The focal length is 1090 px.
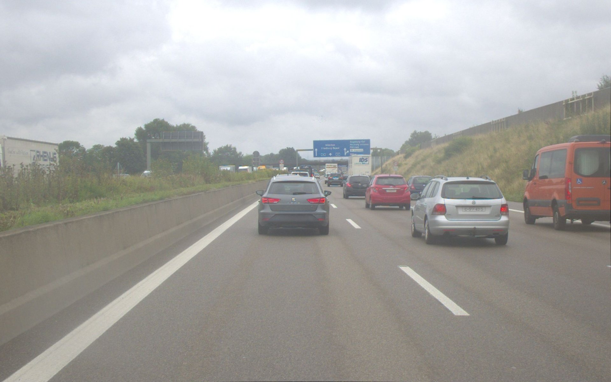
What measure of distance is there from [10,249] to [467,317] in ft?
15.8

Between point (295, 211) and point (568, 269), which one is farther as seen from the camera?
point (295, 211)

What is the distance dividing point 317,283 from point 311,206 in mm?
9486

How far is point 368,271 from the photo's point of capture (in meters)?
16.9

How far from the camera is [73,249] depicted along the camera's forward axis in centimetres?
1255

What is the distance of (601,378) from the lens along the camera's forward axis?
26.9 feet

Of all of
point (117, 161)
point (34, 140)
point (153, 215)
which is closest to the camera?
point (153, 215)

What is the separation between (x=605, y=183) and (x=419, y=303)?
15.5 meters

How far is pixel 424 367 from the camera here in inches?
337

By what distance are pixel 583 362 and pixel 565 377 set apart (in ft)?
2.68

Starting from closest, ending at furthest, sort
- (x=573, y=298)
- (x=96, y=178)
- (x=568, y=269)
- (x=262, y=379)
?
(x=262, y=379) < (x=573, y=298) < (x=568, y=269) < (x=96, y=178)

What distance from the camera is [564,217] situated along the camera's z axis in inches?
1174

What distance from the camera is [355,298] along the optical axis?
13334mm

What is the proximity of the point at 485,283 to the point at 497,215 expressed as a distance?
6337 mm

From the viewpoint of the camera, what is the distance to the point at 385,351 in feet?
31.2

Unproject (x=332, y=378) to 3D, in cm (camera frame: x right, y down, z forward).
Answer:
(21, 141, 808)

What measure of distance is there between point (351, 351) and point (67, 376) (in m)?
2.45

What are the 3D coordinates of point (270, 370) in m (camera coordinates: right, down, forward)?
(-0.26, 1.42, 8.52)

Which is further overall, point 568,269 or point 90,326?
point 568,269

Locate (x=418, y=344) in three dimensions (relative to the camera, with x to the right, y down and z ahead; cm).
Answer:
(103, 141, 983)

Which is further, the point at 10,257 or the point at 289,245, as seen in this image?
the point at 289,245

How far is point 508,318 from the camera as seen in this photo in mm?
11628

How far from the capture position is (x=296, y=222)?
24367 millimetres
